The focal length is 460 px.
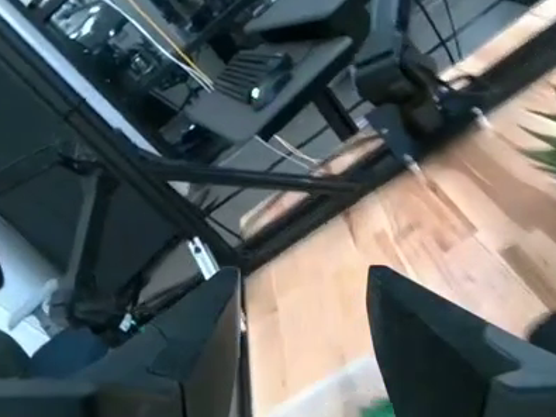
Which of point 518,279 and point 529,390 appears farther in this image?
point 518,279

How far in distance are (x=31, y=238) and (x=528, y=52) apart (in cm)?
267.0

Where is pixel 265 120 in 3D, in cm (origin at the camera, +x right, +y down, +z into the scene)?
(-2.9, -19.8, 102.9)

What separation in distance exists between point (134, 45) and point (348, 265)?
328.1 cm

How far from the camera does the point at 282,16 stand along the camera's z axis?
1227 mm

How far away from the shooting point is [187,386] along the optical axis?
0.061 m

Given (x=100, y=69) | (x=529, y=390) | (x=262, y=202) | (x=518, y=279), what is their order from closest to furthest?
(x=529, y=390)
(x=518, y=279)
(x=262, y=202)
(x=100, y=69)

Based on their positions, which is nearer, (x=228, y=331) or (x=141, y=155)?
(x=228, y=331)

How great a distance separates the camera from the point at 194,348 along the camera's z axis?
0.219ft

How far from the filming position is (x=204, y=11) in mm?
3272

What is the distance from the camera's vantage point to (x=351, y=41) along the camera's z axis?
1023 mm

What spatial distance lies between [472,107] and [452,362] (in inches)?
24.28

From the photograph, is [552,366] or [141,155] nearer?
[552,366]

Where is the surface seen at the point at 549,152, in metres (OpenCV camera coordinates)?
(0.224, -0.046, 0.381)

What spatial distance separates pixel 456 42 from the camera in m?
2.768

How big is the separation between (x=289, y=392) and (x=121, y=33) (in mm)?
3401

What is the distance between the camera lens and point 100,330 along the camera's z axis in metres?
0.750

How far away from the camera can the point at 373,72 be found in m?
0.591

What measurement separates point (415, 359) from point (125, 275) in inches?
123.54

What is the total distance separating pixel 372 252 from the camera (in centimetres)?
57.8

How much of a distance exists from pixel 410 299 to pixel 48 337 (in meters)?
2.177

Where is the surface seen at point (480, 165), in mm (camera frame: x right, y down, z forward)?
(248, -53, 566)

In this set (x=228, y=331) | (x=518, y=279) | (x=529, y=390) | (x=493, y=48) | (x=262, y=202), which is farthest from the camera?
(x=262, y=202)
